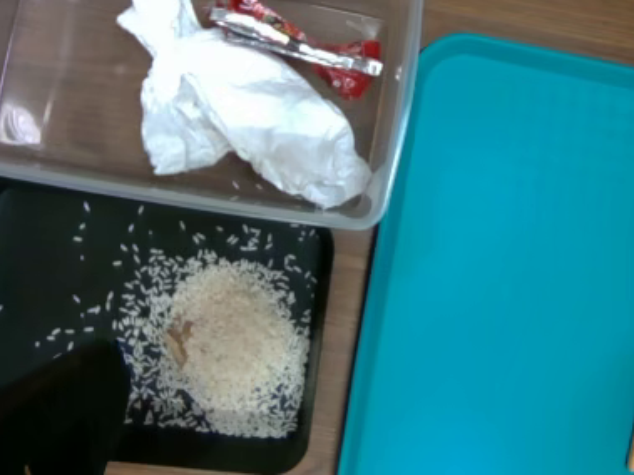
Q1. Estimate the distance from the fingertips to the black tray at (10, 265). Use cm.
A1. 42.3

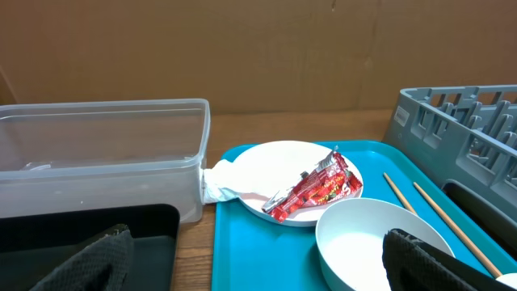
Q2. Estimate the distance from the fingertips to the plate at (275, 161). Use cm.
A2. 33.4

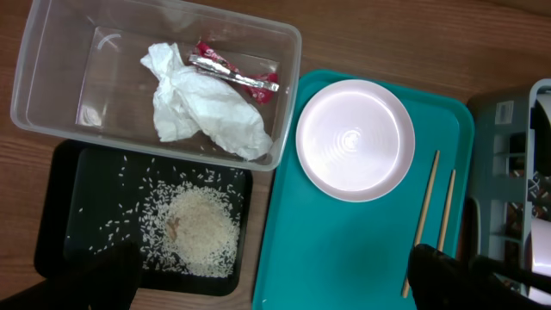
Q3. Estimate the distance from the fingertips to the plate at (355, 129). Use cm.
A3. 37.8

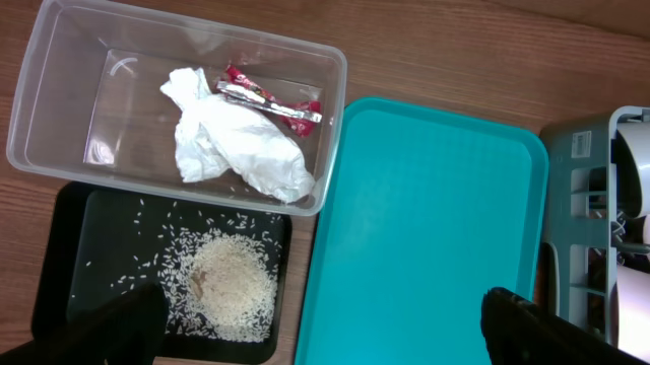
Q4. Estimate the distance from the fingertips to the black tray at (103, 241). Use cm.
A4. 41.8

